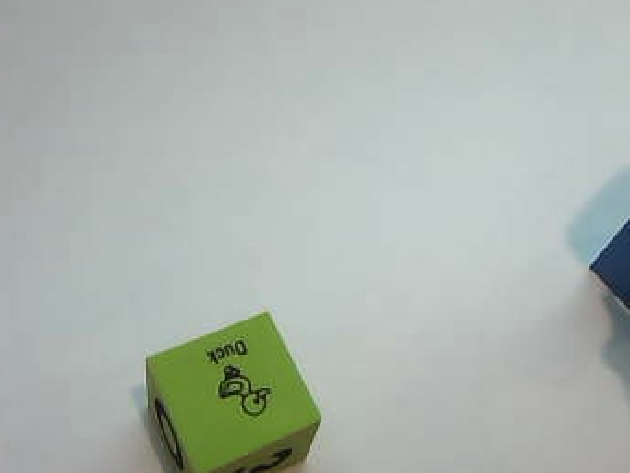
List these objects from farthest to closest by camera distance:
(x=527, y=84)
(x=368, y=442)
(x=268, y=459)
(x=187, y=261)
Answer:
(x=527, y=84) > (x=187, y=261) > (x=368, y=442) > (x=268, y=459)

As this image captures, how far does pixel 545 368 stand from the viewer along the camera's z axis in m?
0.411

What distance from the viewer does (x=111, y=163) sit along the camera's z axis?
1.437ft

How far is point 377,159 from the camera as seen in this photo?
18.31 inches

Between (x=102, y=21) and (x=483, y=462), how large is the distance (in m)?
0.312

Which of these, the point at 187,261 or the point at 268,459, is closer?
the point at 268,459

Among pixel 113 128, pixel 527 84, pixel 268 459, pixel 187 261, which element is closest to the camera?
pixel 268 459

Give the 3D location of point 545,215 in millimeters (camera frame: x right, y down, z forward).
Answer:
(130, -12, 463)

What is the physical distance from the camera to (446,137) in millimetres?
481

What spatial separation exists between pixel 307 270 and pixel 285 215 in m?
0.034

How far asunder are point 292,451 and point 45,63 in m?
0.248

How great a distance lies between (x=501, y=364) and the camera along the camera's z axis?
408mm

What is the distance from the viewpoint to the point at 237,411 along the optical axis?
0.328m

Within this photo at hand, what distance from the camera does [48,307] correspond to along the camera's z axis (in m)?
0.393

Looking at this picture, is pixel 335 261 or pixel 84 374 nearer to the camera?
pixel 84 374

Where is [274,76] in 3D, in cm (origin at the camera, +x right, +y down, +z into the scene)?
(-2.3, -9.1, 48.4)

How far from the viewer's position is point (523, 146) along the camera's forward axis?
488 mm

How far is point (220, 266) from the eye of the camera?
416 millimetres

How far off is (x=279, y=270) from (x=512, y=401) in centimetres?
13.1

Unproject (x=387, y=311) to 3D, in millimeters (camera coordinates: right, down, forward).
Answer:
(36, 37, 415)

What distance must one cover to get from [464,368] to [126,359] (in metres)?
0.156

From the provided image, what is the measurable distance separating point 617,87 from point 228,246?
281 mm

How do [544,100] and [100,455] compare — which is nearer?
[100,455]
